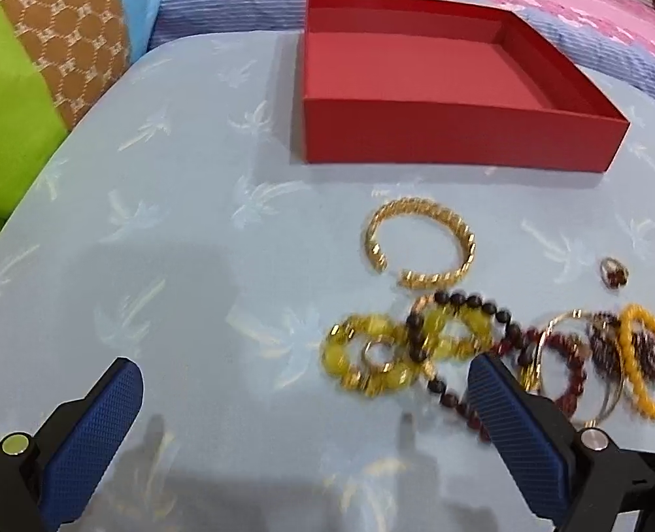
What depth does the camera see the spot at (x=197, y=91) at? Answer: 0.316 meters.
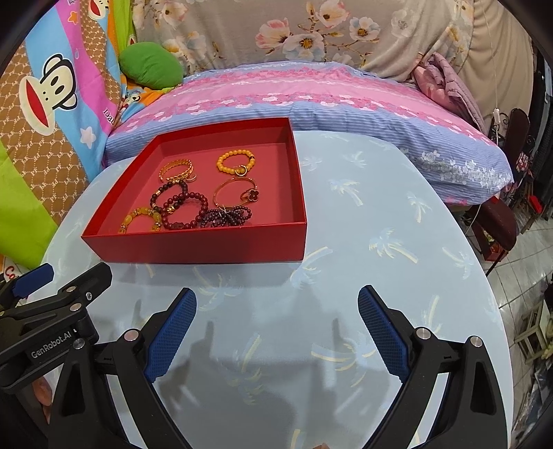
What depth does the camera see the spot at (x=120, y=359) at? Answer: 0.048 meters.
